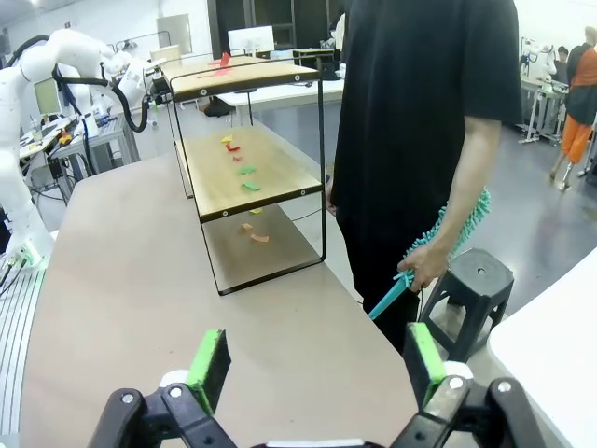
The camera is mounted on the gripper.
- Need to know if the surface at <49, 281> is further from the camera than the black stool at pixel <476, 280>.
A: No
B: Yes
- A
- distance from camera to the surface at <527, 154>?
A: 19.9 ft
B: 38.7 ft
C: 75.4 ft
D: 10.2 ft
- D
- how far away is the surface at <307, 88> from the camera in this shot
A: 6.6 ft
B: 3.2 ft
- A
